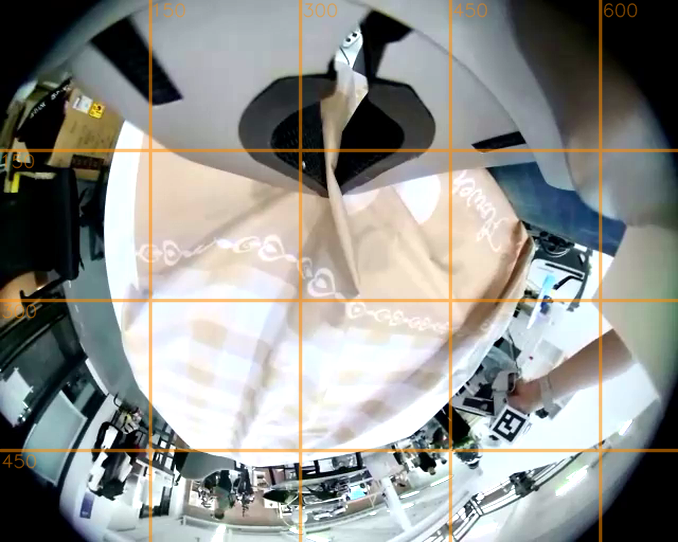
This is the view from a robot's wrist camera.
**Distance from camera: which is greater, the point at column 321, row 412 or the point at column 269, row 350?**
Farther: the point at column 321, row 412

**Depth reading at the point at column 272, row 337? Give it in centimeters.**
It's roughly 13.6 cm from the lens.

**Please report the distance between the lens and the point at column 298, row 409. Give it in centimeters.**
The depth is 18.1 cm.

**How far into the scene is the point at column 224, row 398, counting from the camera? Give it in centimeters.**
The camera is 15.0 cm from the point at column 224, row 398.

